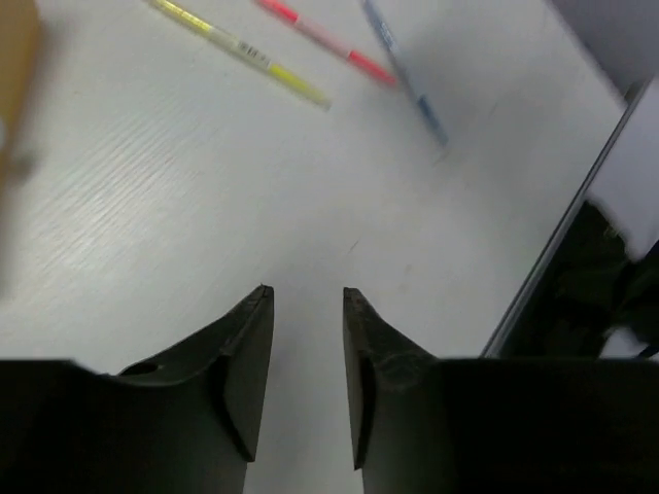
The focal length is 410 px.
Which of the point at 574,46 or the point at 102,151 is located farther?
the point at 574,46

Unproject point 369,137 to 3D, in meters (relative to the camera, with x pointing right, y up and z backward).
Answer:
(0.039, 0.093, -0.332)

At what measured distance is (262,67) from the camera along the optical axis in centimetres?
30.1

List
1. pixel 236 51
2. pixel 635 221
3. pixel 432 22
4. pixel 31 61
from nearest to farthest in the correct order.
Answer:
pixel 31 61 < pixel 236 51 < pixel 432 22 < pixel 635 221

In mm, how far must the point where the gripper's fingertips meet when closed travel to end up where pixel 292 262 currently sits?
153

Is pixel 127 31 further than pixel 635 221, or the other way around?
pixel 635 221

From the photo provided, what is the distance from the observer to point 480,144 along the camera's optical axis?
375mm

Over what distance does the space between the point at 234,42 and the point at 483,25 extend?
0.813ft

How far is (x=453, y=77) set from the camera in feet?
1.210

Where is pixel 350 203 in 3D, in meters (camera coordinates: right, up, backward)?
(0.023, 0.038, -0.322)

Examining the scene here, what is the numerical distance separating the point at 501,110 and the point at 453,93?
59 mm

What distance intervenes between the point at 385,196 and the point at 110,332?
0.738 ft

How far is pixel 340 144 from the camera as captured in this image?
32.2 centimetres

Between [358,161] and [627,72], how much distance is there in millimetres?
393

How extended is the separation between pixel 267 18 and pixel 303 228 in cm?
16.4

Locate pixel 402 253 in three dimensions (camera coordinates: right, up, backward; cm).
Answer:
(6.7, -0.2, -33.6)

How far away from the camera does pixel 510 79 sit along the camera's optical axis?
1.296 ft

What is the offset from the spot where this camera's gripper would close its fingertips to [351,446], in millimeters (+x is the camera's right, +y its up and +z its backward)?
(12, -24, 66)

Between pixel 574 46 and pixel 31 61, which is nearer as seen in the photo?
pixel 31 61

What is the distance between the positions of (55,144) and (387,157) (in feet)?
0.782

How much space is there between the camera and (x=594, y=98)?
1.444 feet

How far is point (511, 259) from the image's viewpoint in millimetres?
380

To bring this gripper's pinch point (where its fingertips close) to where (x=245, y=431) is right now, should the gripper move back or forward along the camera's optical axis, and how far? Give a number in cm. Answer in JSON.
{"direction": "back", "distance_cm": 5.7}

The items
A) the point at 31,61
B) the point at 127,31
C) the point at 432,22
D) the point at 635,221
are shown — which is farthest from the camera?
the point at 635,221

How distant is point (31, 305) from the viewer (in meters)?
0.240

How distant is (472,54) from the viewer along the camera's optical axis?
0.379 m

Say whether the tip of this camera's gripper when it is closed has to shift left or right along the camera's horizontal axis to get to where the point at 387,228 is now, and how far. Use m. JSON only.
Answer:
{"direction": "right", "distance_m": 0.059}
